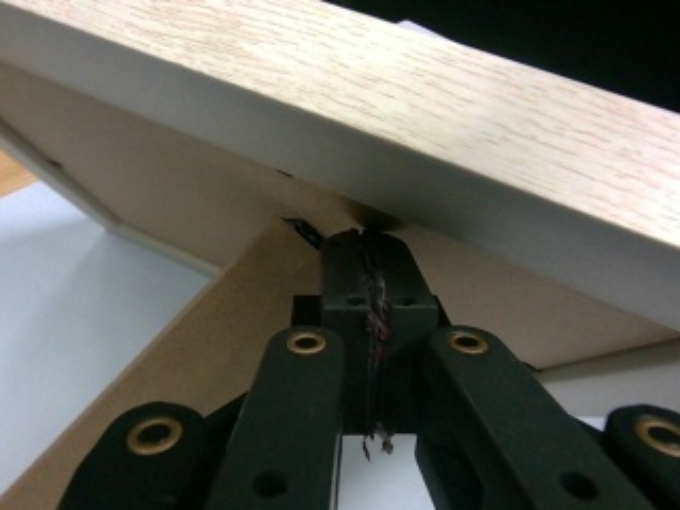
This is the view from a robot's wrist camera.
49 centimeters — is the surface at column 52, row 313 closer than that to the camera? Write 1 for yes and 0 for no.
1
